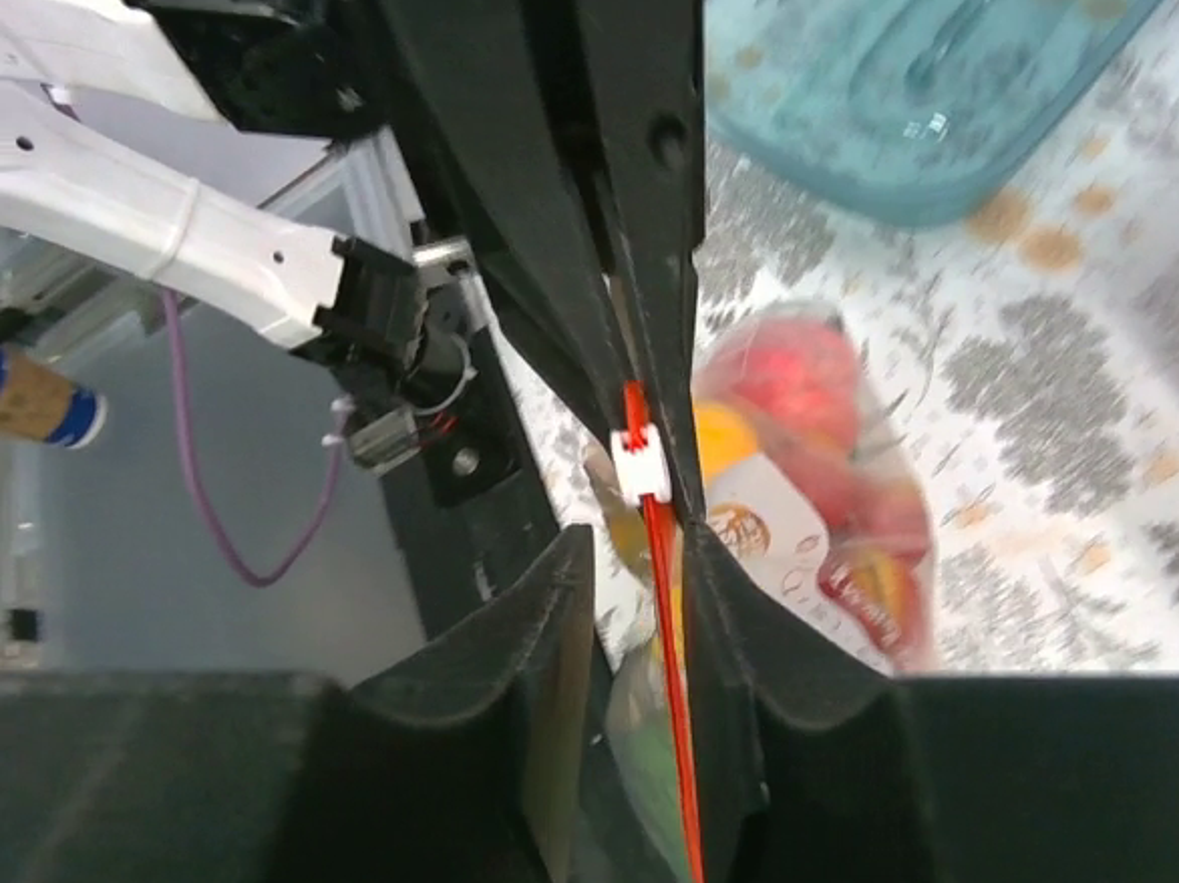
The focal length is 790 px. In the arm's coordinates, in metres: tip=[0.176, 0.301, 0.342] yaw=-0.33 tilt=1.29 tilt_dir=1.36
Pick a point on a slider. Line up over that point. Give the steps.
Slider: at (636, 465)
Where the gripper would land: (865, 689)
Gap right in the image ≈ -0.002 m
Gap up in the image ≈ 0.016 m
Image right, in the arm's axes = (cos(yaw), sin(yaw)) = (cos(-0.33), sin(-0.33)) = (0.946, -0.324)
Image up, in the arm's axes = (-sin(yaw), cos(yaw)) = (0.324, 0.946)
Move = gap right · image right + gap up · image up = -0.002 · (0.946, -0.324) + 0.016 · (0.324, 0.946) = (0.003, 0.016) m
New position = tip + move = (0.176, 0.301) + (0.003, 0.016) = (0.179, 0.317) m
Length of the move = √(0.003² + 0.016²) = 0.016 m
Already lined up (within 0.02 m)? 0.016 < 0.02, so yes
